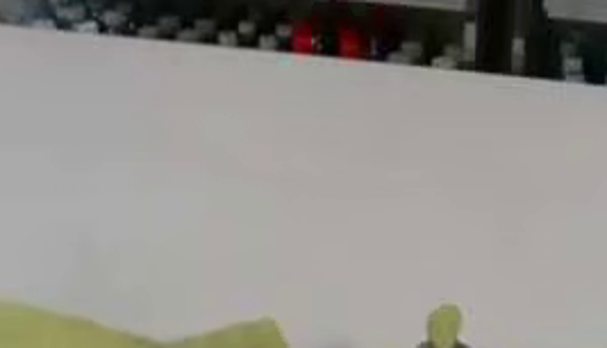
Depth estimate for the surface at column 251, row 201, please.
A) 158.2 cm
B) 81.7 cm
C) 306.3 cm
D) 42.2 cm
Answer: D)
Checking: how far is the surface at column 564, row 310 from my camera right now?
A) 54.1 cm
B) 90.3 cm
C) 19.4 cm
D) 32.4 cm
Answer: D)
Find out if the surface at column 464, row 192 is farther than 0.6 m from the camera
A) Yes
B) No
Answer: B)
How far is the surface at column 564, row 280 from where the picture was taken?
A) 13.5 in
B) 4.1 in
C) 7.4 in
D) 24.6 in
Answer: A)
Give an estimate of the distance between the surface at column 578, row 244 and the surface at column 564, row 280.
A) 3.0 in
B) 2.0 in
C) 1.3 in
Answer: C)
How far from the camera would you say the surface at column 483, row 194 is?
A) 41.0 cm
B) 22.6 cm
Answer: A)
